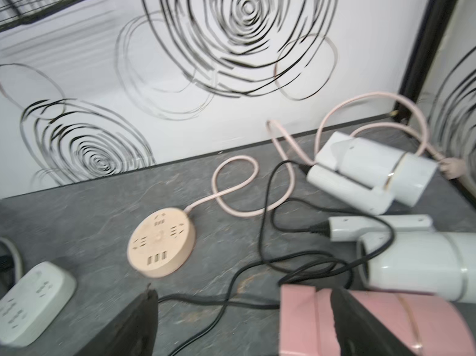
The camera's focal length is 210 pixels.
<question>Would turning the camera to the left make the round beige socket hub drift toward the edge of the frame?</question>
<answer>No.</answer>
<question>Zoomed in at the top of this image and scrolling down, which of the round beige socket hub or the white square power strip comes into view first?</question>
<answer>The round beige socket hub.</answer>
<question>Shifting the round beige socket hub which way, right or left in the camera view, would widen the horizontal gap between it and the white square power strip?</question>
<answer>Right.</answer>
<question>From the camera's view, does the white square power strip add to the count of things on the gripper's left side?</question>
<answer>Yes.</answer>
